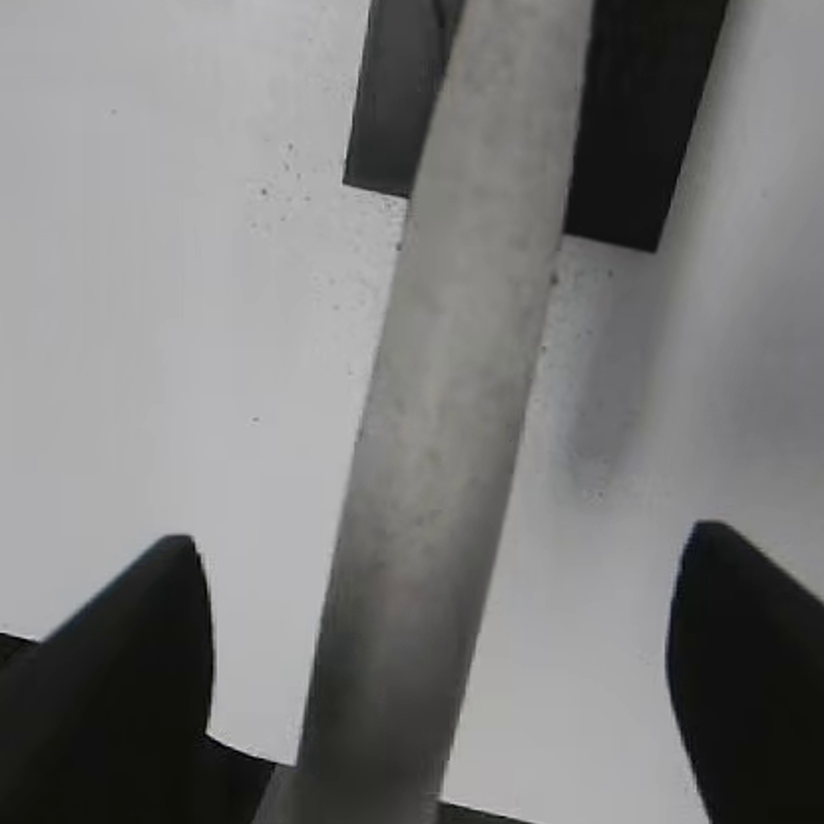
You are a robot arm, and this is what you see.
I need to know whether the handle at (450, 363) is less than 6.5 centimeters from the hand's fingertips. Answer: Yes
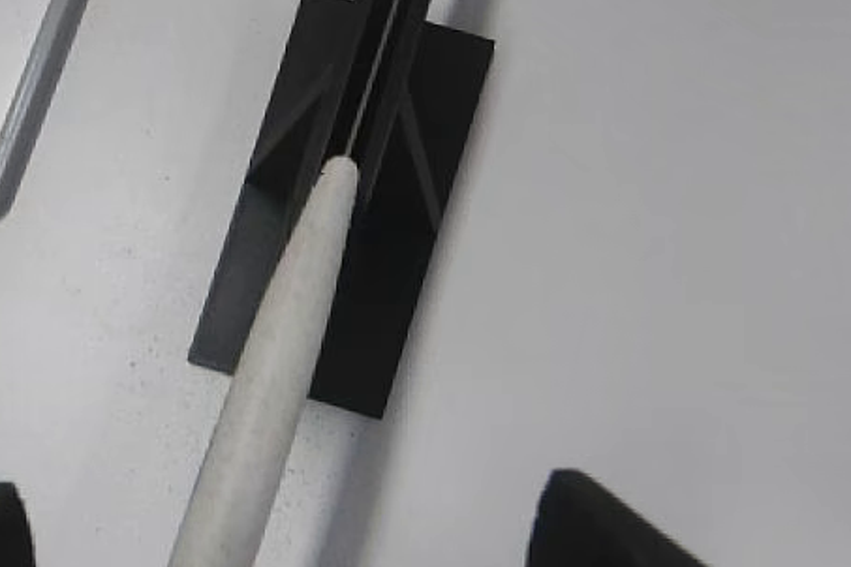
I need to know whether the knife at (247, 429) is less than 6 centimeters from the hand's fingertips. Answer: No
